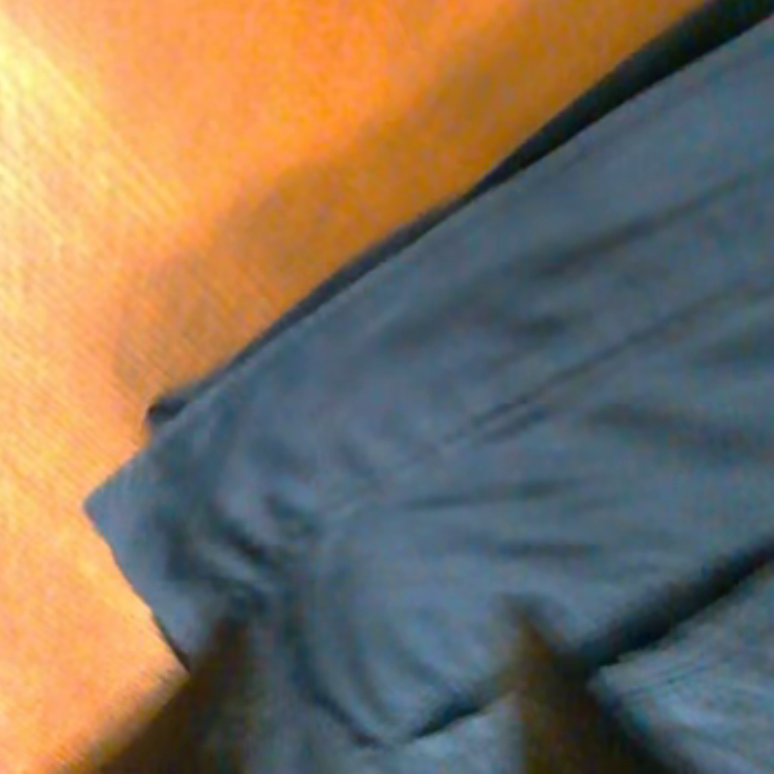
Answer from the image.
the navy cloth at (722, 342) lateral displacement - Right: 7 centimetres
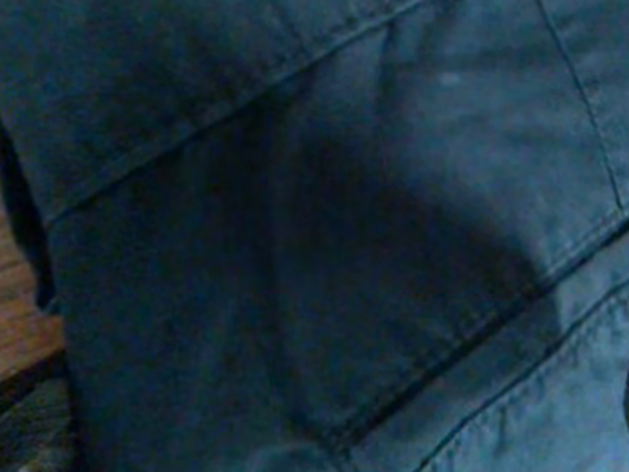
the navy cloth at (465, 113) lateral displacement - Right: 2 centimetres
